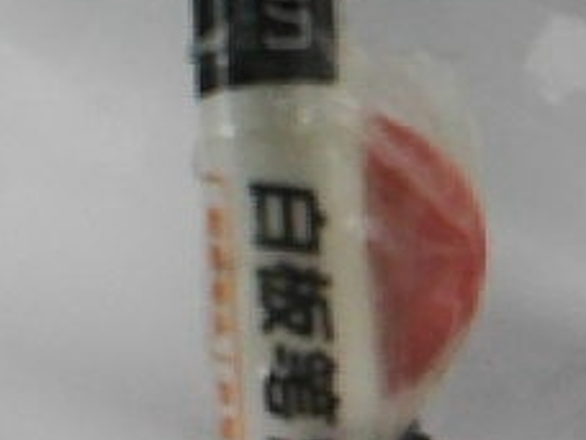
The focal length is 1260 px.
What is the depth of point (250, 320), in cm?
11.4
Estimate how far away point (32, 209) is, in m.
0.24
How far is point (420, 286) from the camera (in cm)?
12.9
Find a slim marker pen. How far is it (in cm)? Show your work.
Position in the image: (281, 140)
Edge pixels: (200, 88), (341, 81)
Apparent size = √((341 - 200)² + (88 - 81)²) = 141 px
Real size ≈ 1.3 cm
Depth = focal length × real size / apparent size = 1260 × 1.3 / 141 = 11.6 cm
